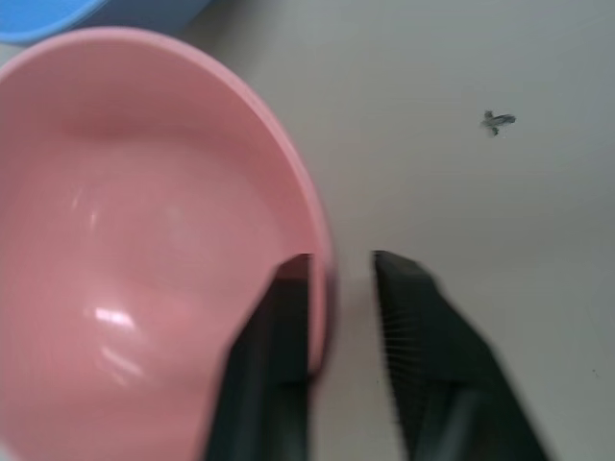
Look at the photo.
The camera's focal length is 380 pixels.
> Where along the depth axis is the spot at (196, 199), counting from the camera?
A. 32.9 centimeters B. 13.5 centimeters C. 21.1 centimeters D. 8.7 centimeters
B.
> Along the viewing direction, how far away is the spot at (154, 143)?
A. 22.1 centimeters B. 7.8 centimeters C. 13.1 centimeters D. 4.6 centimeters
C.
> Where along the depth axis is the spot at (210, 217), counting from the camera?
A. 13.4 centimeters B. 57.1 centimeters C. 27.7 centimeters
A.
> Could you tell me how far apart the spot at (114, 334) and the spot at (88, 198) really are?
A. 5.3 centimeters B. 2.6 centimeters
A.
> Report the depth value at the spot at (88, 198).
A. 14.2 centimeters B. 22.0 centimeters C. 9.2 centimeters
A.
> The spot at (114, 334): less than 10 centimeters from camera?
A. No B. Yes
A.
